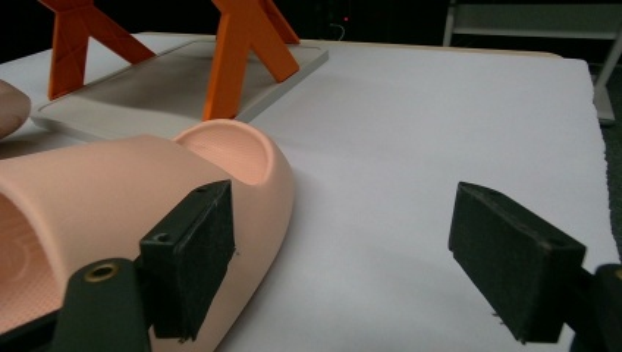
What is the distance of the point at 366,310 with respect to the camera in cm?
14.2

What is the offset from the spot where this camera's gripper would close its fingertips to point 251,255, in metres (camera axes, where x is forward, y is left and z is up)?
(0.027, 0.035, -0.028)

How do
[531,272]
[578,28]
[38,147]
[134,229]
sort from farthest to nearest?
1. [578,28]
2. [38,147]
3. [134,229]
4. [531,272]

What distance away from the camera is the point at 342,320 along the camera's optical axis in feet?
0.46

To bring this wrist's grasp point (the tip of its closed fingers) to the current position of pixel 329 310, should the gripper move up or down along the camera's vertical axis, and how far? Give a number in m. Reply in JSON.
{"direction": "down", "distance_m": 0.054}

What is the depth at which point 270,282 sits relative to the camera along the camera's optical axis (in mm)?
157

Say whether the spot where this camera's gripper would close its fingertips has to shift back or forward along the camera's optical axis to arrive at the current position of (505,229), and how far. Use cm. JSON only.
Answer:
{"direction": "back", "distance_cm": 3.8}

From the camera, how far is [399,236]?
171mm

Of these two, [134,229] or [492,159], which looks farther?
[492,159]

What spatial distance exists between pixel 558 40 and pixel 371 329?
228.1 centimetres

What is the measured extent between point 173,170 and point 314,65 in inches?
10.88

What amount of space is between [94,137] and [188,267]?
27.2 cm

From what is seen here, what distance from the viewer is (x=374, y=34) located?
174.7cm

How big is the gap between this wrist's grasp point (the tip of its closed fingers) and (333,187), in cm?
9.6

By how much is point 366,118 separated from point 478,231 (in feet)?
0.65

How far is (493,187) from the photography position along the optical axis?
194 millimetres

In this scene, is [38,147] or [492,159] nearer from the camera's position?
[492,159]

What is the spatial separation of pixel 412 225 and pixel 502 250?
0.334 feet

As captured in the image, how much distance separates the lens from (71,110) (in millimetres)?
327

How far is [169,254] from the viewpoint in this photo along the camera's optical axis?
0.206ft

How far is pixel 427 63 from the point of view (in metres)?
0.35

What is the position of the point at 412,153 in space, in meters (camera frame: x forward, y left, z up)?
(0.228, -0.073, 0.016)

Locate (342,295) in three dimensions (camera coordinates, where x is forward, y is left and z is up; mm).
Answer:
(148, -15, -56)

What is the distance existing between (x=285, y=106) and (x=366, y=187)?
0.456 ft

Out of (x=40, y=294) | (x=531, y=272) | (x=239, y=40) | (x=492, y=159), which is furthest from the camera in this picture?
(x=239, y=40)

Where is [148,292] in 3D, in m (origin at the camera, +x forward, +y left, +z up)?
(0.065, 0.033, -0.024)

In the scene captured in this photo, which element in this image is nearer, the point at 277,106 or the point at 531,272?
the point at 531,272
